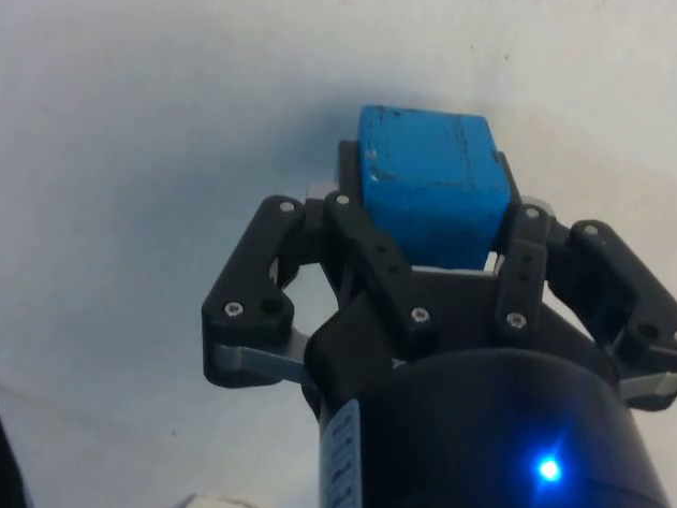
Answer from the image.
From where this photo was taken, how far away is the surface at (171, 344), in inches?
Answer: It's about 16.3 in away.
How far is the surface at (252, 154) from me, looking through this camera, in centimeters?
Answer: About 31.7 cm.
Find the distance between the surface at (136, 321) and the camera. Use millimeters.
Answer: About 400 mm.
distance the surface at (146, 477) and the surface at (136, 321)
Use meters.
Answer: Straight line: 0.184 m.
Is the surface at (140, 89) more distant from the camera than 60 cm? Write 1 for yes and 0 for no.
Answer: 0
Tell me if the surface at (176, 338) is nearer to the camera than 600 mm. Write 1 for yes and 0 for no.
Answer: 1
